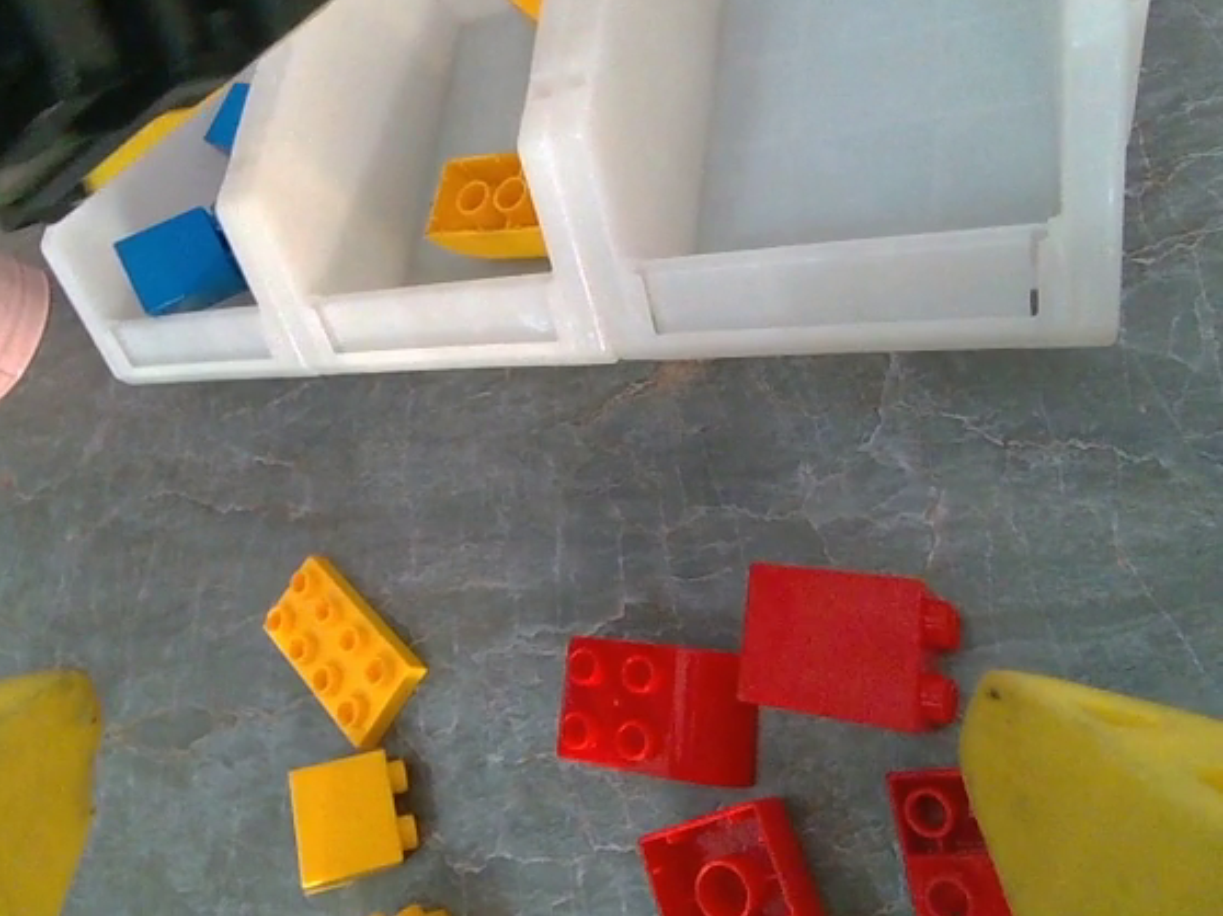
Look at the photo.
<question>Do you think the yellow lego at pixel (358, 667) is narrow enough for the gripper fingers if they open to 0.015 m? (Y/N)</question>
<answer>N</answer>
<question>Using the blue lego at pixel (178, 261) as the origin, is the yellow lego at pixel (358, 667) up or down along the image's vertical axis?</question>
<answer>down</answer>
